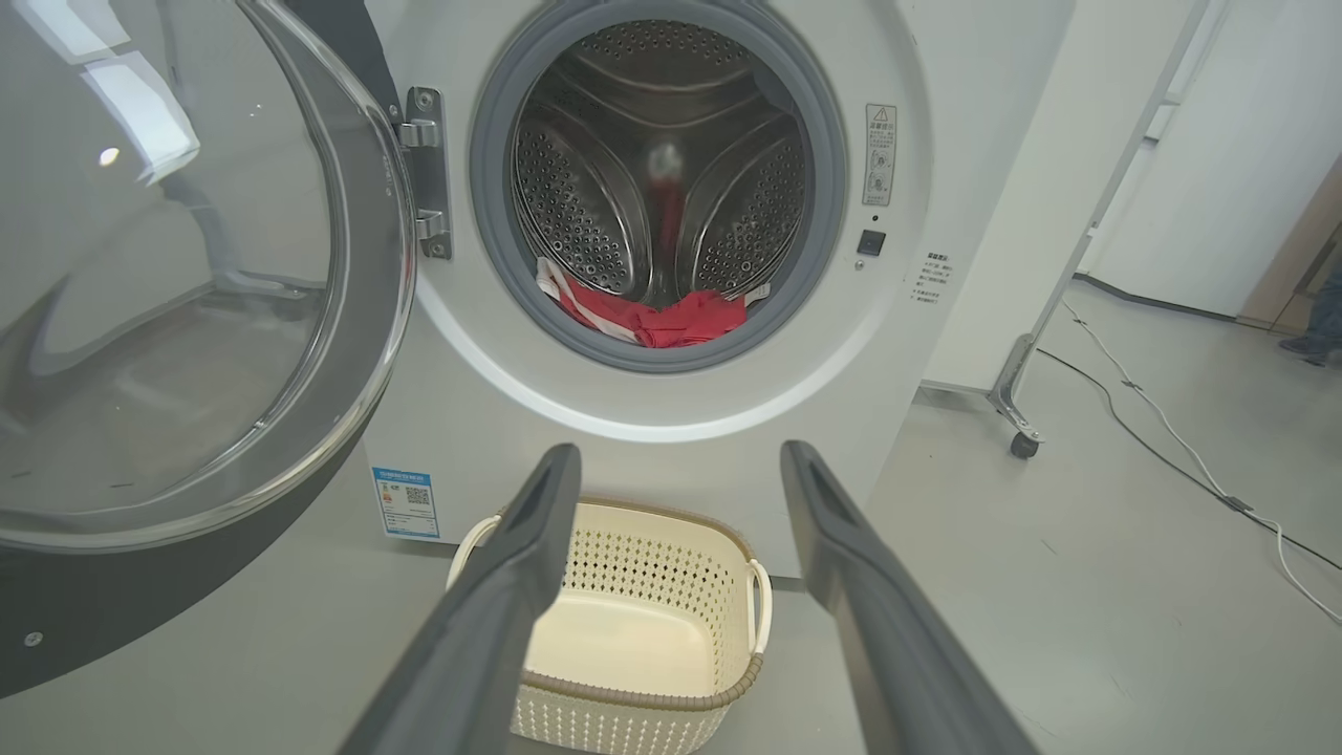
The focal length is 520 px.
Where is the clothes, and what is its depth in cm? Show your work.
Position in the image: (654, 315)
Endpoints: (546, 294), (735, 329)
Span in the image = sqrt((735 - 546)**2 + (329 - 294)**2) = 192 px
True span ~ 19.2 cm
Depth = focal length * true span / span in the image = 520 * 19.2 / 192 = 52.0 cm
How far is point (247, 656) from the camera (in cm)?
49.3
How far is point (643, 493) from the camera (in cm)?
59.0
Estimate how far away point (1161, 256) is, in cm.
243.2
